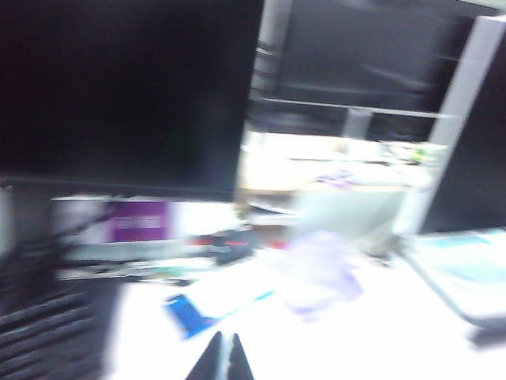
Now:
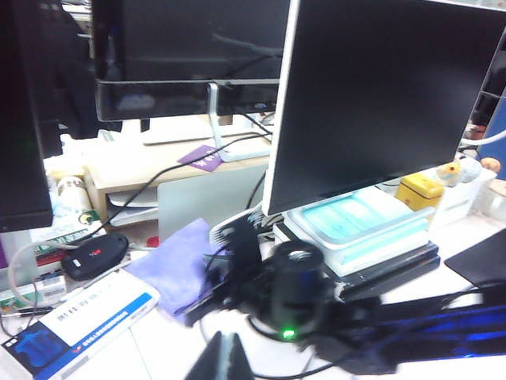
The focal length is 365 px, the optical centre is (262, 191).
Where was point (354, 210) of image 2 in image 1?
[493, 254]
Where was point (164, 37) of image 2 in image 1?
[324, 64]
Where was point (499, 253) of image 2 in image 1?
out of view
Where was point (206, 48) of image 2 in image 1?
[358, 76]
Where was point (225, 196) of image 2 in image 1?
[355, 215]
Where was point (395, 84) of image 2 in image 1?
out of view
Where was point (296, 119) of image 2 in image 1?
[460, 146]
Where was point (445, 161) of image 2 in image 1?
out of view
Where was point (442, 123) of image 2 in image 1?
out of view
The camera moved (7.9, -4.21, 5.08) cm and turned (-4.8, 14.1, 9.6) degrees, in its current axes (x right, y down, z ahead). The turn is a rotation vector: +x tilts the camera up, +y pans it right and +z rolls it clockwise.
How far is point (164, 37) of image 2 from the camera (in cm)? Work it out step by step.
Match in image 1: (324, 64)
Lens distortion: small
With the camera's turn undone = (324, 64) rotated by (4.8, -14.1, -9.6) degrees = (209, 28)
Shift in x = 209 - 164 = 45 px
Pixels from centre = 209 - 262 = -53 px
Depth = (focal length · move right - pixels from centre · move ahead) / shift = (365 · 7.9 - (-53) · 5.08) / 45 = (2883.5 - (-269.24)) / 45 = 3152.74 / 45 = 70.1 cm
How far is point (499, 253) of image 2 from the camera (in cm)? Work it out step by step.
Match in image 1: out of view, so can't triangulate
Depth ≈ 86.5 cm
